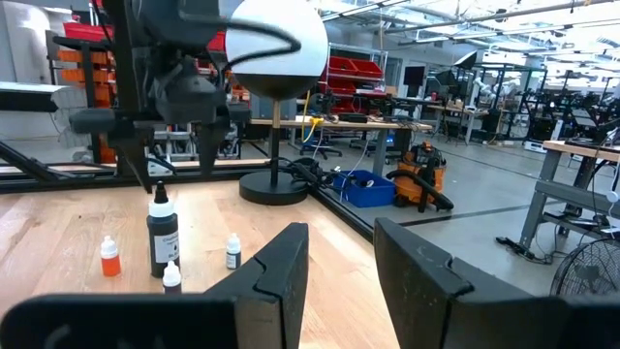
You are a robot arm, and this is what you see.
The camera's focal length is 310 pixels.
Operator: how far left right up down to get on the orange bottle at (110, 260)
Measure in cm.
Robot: 25.9 left, then 17.5 down
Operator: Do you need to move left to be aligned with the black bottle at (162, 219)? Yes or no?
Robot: Yes.
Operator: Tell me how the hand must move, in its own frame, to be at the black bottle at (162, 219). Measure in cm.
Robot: 19.0 left, then 12.4 down, then 23.4 forward
